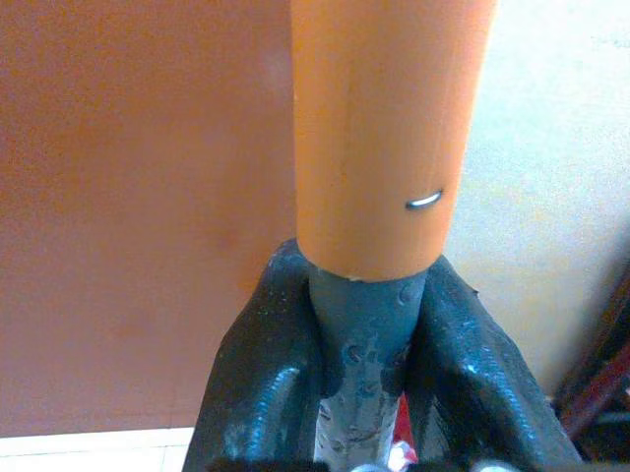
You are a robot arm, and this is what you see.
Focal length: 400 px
### camera to the orange plastic broom handle at 389,129 distance pls
[inches] Tell me briefly.
The orange plastic broom handle at 389,129 sits 2.2 in from the camera.

### Compare the depth of point 443,316 and point 539,68. Which is farther? Tell me briefly.
Between point 539,68 and point 443,316, the one that lies farther from the camera is point 539,68.

### I want to know how far point 429,363 is from the camera. [inches] Tell me briefly.
The estimated depth of point 429,363 from the camera is 2.6 in.

### Taking 4 in as the threshold, is point 355,374 beyond it from the camera? Yes or no?
No.

### Straight-line distance, the orange plastic broom handle at 389,129 to point 466,331 in inches? Tell me briefly.
The straight-line distance between the orange plastic broom handle at 389,129 and point 466,331 is 1.3 in.

### Tell me the distance from the viewpoint to point 577,83. [inches] Tell me briefly.
Point 577,83 appears at a camera distance of 20.6 in.

### I'd like the distance from the camera to point 466,331. [inches] Tell me briefly.
The z-distance from the camera to point 466,331 is 2.5 in.

